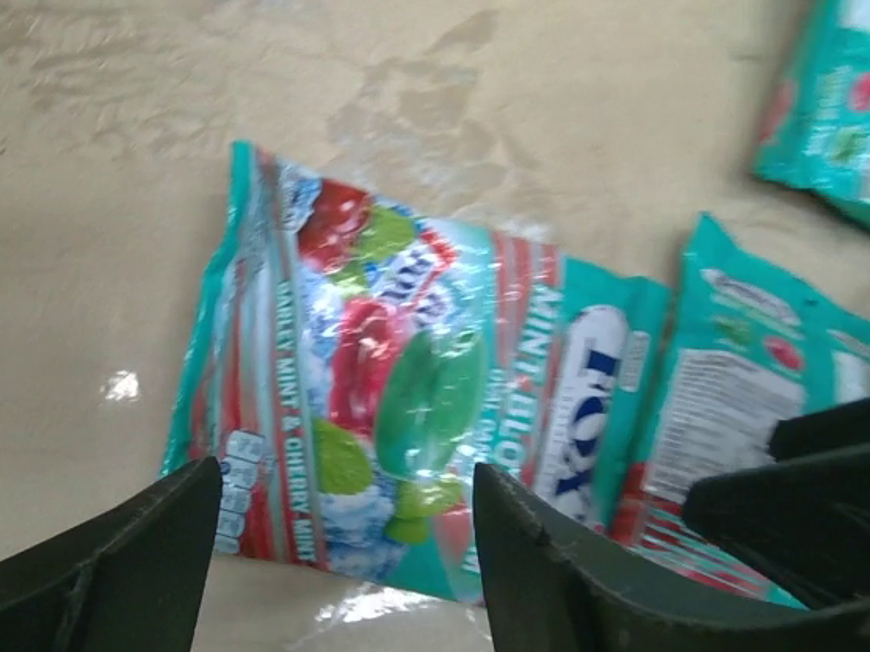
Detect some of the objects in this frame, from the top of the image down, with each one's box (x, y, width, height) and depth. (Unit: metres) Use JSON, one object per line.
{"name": "teal candy packet", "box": [754, 0, 116, 224], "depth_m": 0.246}
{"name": "teal candy packet", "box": [163, 143, 505, 459], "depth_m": 0.189}
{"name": "teal candy packet", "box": [610, 215, 260, 392], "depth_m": 0.229}

